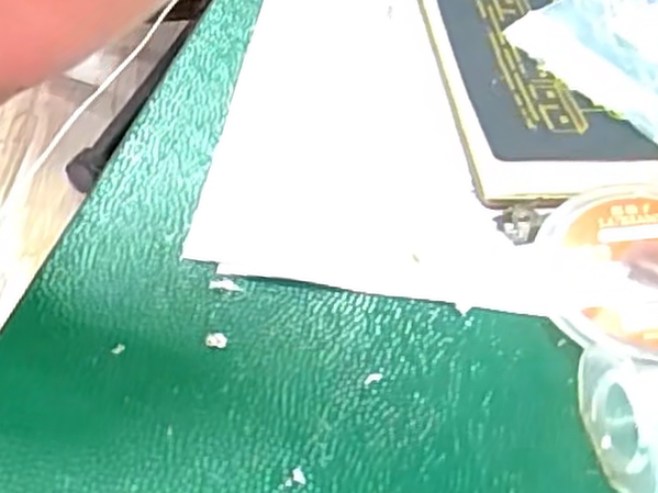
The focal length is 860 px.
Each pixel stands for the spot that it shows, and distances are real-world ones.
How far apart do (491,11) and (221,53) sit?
83 millimetres

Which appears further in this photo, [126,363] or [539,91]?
[539,91]

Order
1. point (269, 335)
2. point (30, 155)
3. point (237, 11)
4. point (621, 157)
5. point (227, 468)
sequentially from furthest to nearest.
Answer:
point (30, 155), point (237, 11), point (621, 157), point (269, 335), point (227, 468)

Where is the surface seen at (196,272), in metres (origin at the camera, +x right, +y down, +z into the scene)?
(-0.031, 0.006, 0.201)

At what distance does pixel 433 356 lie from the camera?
0.632ft

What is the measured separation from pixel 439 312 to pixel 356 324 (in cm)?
2.0

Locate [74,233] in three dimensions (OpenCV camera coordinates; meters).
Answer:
(-0.060, -0.003, 0.205)

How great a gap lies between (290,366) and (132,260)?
46 millimetres

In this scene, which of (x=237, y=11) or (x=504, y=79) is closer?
(x=504, y=79)

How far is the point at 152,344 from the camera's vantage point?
0.188 m

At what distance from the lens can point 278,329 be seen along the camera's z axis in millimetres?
193

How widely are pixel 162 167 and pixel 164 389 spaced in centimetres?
6.6

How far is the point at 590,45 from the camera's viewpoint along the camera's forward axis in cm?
25.0

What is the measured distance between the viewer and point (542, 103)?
231 millimetres

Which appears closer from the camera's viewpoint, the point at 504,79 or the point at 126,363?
the point at 126,363

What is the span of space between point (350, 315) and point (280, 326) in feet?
0.054

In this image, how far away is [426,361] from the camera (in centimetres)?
19.1

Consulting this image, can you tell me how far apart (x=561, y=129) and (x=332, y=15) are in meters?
0.108

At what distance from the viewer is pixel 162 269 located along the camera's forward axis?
7.93 inches

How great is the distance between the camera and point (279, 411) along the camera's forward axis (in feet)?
0.593

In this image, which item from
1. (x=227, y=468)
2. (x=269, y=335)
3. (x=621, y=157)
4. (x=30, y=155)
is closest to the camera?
(x=227, y=468)

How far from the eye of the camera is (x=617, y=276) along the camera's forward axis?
0.200 m

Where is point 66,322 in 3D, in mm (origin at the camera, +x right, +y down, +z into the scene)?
(-57, 16, 190)
